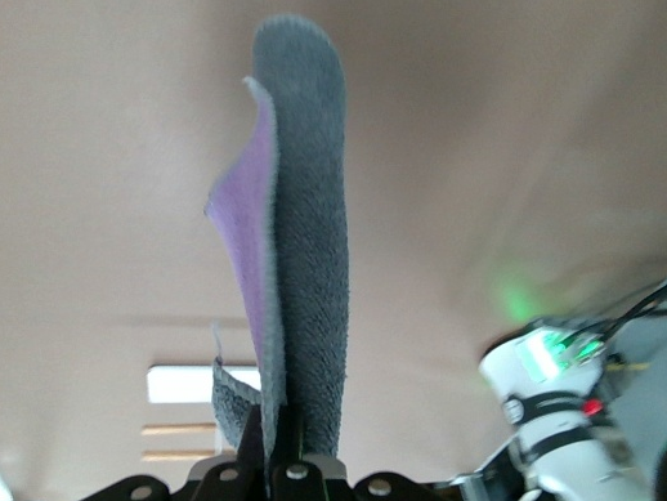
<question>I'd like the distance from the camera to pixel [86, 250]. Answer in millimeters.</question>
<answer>Pixel [86, 250] sits about 608 millimeters away.</answer>
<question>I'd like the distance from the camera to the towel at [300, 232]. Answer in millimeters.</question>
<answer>The towel at [300, 232] sits about 170 millimeters away.</answer>
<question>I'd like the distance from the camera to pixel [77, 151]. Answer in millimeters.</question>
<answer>Pixel [77, 151] sits about 513 millimeters away.</answer>
